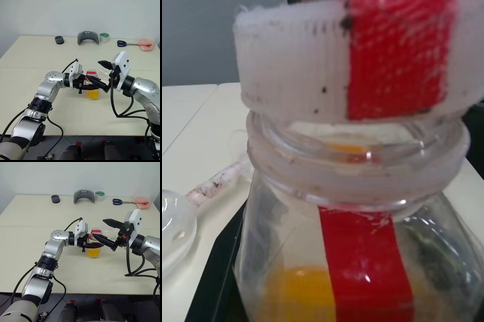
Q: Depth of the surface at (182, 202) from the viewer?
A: Looks like 19.9 cm.
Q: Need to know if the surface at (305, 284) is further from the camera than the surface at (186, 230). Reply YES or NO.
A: NO
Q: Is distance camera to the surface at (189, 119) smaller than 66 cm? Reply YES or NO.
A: YES
